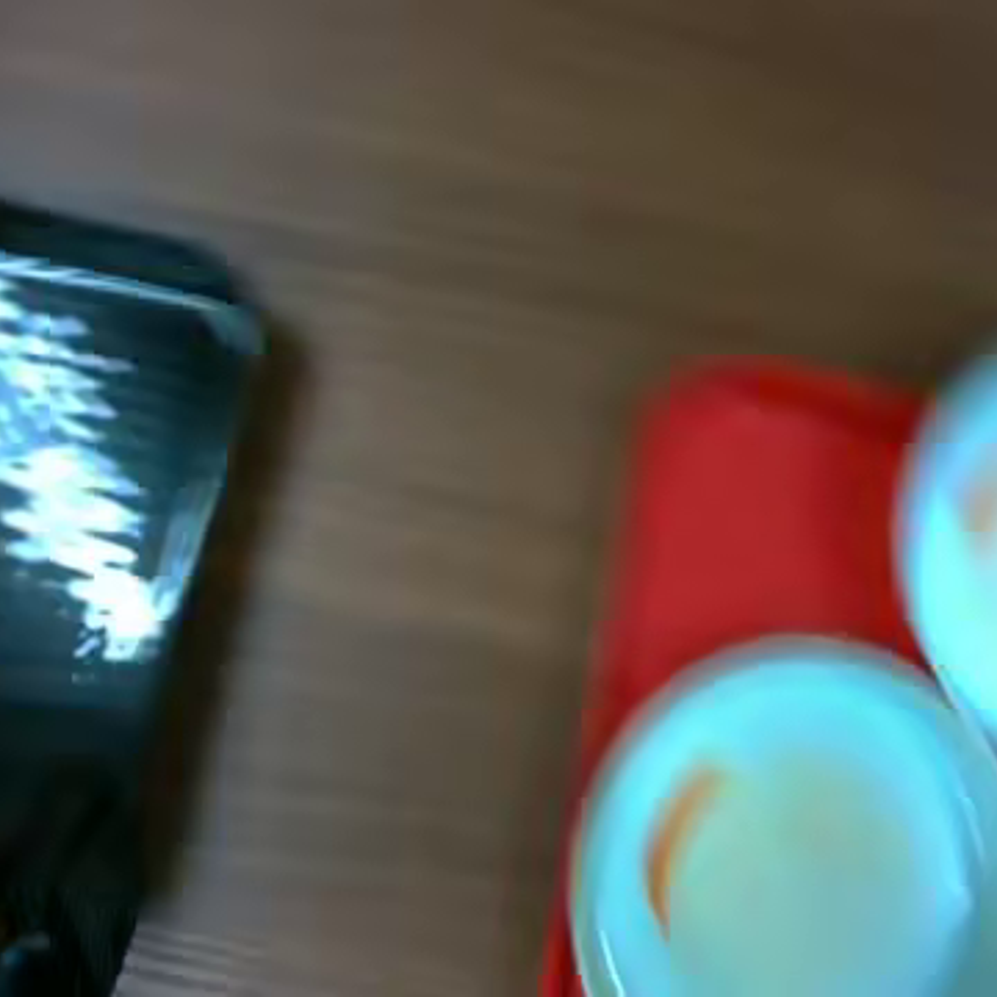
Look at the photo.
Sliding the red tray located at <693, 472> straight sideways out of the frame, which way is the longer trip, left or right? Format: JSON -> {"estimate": "left"}
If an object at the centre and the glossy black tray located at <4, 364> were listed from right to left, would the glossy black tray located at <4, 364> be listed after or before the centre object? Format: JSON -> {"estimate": "after"}
